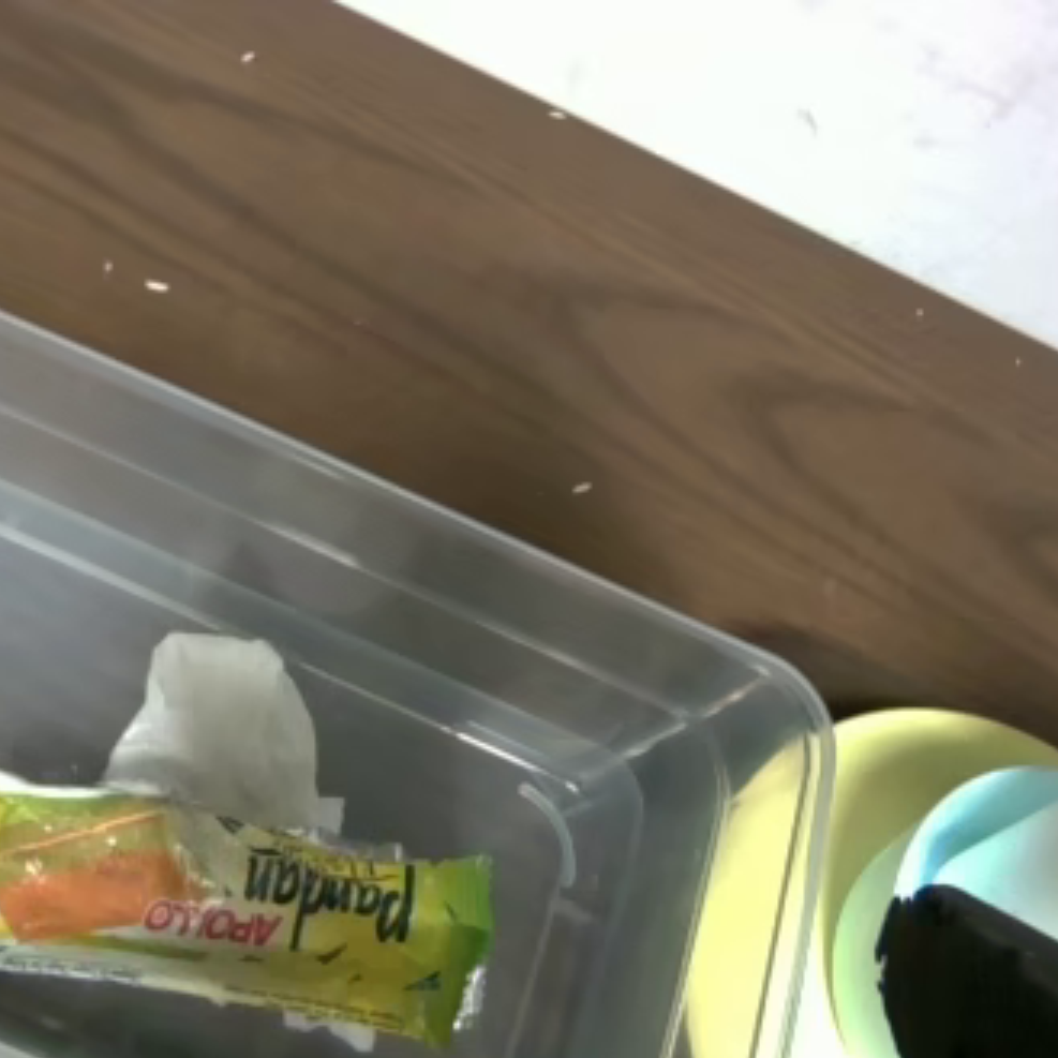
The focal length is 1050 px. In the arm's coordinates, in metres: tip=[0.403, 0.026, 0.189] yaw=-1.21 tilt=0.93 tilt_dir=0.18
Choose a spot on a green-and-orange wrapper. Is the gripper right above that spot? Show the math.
Green-and-orange wrapper: pixel (94, 882)
Going straight down, the gripper lands at: (218, 1031)
Offset right in the picture ≈ -0.034 m
Offset up in the picture ≈ 0.030 m
Picture right, in the arm's axes = (cos(yaw), sin(yaw)) = (cos(-1.21), sin(-1.21)) = (0.353, -0.936)
Picture up, in the arm's axes = (-sin(yaw), cos(yaw)) = (0.936, 0.353)
Move = offset right · picture right + offset up · picture up = -0.034 · (0.353, -0.936) + 0.030 · (0.936, 0.353) = (0.016, 0.042) m
Goal = tip + move = (0.403, 0.026) + (0.016, 0.042) = (0.419, 0.068) m
Length of the move = √(0.016² + 0.042²) = 0.045 m
Lined up (within 0.02 m)? 0.045 ≥ 0.02, so no
